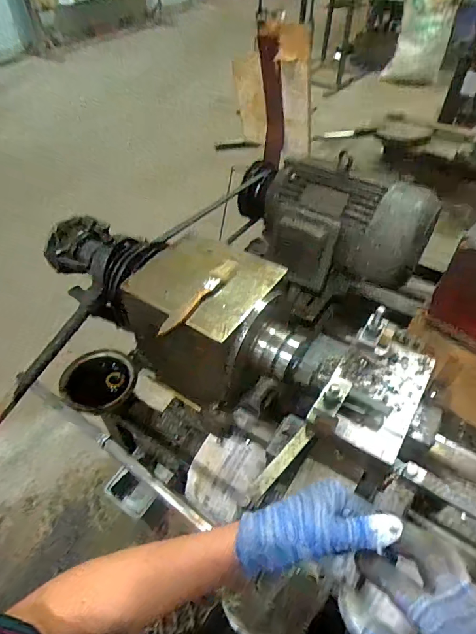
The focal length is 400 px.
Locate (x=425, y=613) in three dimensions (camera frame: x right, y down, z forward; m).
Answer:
(0.128, 0.201, 0.270)

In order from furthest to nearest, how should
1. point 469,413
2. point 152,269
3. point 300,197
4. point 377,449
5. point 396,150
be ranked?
point 396,150 > point 300,197 > point 469,413 > point 152,269 > point 377,449

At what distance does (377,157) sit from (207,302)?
3.758 ft

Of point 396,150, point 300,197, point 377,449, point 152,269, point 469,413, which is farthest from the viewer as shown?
point 396,150

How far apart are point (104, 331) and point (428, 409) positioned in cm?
57.5

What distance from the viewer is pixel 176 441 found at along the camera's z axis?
735 mm

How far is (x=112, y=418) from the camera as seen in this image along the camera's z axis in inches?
27.53

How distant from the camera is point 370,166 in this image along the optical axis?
4.561ft

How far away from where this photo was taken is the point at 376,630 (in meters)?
0.28

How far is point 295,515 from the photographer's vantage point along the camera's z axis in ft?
1.08

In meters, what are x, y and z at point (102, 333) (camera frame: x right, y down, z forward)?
(-0.262, 0.032, 0.766)

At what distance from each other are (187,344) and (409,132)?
3.958 ft

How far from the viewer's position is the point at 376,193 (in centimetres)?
71.6

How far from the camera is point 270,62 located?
33.71 inches

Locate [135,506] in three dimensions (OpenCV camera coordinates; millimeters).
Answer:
(-179, 332, 694)

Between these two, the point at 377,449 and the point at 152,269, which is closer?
the point at 377,449

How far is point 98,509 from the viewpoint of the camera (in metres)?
1.29

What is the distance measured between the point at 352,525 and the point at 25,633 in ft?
0.83

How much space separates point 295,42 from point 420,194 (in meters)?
0.40

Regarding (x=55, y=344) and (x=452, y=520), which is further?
(x=55, y=344)

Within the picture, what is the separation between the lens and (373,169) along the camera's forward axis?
1391mm

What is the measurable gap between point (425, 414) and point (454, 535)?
0.507 ft

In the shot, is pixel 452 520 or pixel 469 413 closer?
pixel 452 520
